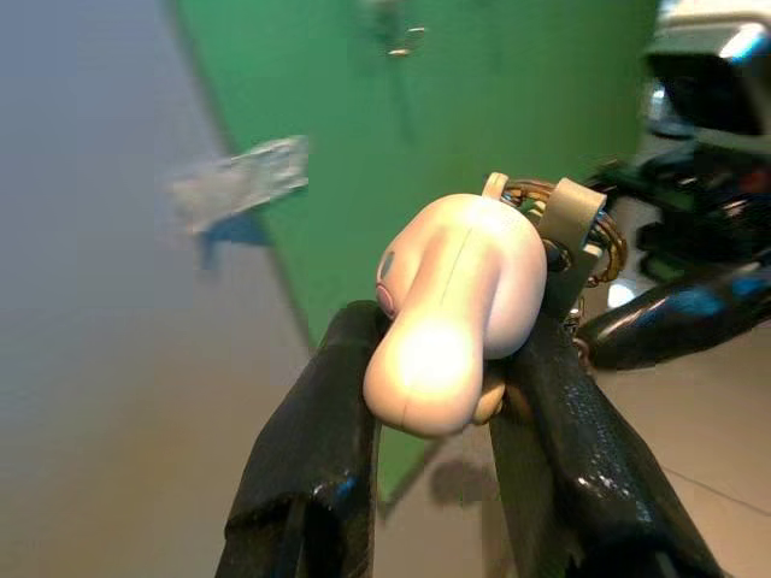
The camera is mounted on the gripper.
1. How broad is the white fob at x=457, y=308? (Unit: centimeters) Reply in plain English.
The white fob at x=457, y=308 is approximately 2.6 cm in width.
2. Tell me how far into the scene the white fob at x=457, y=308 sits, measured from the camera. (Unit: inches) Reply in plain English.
In camera coordinates, the white fob at x=457, y=308 has a depth of 2.7 in.
